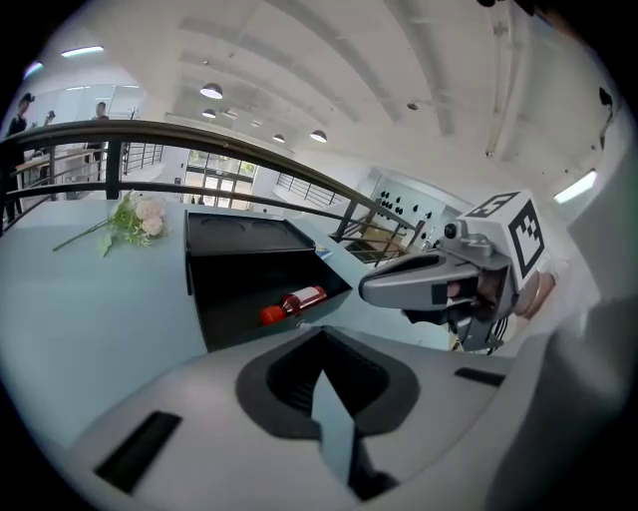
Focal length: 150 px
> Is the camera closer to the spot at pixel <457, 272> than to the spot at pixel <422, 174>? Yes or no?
yes
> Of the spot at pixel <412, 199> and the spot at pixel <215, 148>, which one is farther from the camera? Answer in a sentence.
Of the spot at pixel <215, 148> and the spot at pixel <412, 199>, the one with the larger depth is the spot at pixel <412, 199>.
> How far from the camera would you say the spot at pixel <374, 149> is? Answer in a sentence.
Measured from the camera, the spot at pixel <374, 149> is 3.98 metres away.
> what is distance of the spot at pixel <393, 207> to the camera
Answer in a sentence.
The camera is separated from the spot at pixel <393, 207> by 5.76 metres.
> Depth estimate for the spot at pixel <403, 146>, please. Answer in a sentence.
By my estimate, the spot at pixel <403, 146> is 3.43 metres from the camera.
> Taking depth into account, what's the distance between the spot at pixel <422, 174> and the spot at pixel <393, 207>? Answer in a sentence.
The Euclidean distance from the spot at pixel <422, 174> to the spot at pixel <393, 207> measures 2.42 metres.
